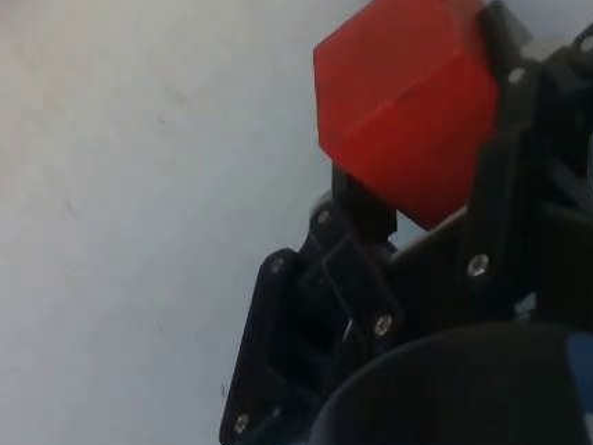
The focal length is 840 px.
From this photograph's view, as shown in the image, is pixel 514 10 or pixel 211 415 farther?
pixel 211 415

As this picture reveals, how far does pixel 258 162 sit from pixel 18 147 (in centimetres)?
11.3

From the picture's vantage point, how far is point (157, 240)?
17.38 inches

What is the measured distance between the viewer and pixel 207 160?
0.40 metres

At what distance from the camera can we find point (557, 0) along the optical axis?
0.32 meters

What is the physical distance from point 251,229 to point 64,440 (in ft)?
0.88

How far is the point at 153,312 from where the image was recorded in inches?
19.18

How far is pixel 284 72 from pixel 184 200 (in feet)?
0.31

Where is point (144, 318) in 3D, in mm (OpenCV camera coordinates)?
(-87, 55, 491)

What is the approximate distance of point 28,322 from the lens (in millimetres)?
505

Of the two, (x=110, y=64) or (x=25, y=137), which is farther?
(x=25, y=137)

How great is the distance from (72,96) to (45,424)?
0.978ft

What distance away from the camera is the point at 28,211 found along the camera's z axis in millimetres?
435

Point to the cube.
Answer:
(406,86)

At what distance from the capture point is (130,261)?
0.46m

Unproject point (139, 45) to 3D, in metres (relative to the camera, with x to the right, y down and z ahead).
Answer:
(-0.065, -0.074, 0.353)

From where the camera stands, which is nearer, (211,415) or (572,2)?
(572,2)

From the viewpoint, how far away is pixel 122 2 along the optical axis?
1.112ft
